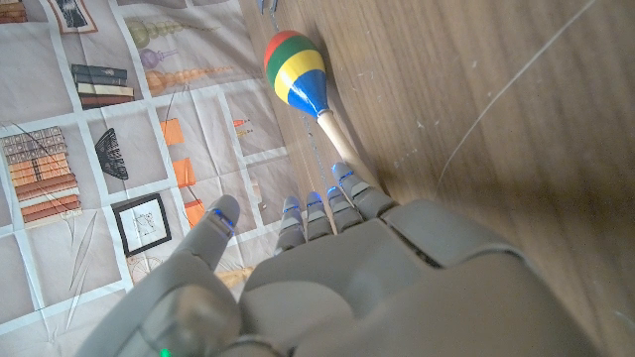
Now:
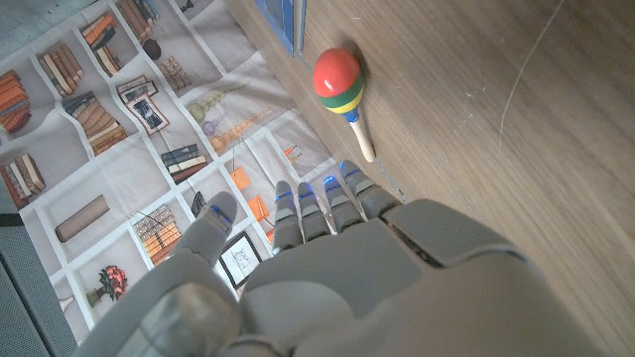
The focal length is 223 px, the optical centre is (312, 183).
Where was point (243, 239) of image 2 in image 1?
[154, 202]
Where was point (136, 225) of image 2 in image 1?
[5, 140]
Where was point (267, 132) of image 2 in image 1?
[220, 92]
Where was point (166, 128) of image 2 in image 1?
[90, 34]
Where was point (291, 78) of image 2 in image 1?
[261, 43]
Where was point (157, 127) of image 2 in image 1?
[77, 28]
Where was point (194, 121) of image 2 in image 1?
[133, 43]
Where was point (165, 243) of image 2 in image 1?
[43, 175]
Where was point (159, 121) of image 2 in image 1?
[82, 22]
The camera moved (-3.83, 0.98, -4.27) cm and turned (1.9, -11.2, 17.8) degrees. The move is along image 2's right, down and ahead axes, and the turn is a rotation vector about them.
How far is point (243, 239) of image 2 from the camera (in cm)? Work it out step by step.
Match in image 1: (154, 202)
Lens distortion: small
Without the rotation = (154, 202) rotated by (-1.9, 11.2, -17.8) degrees = (223, 244)
Shift in x = 223 − 243 = -20 px
Pixels from centre = 223 − 312 = -89 px
Depth = (focal length × move right − pixels from centre × move ahead) / shift = (223 × (-3.83) − (-89) × (-4.27)) / (-20) = (-854.09 − 380.03) / (-20) = -1234.12 / (-20) = 61.7 cm
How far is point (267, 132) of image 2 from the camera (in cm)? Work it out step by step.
Match in image 1: (220, 92)
Lens distortion: small, but non-square pixels can throw off triangulation
Depth ≈ 64.9 cm
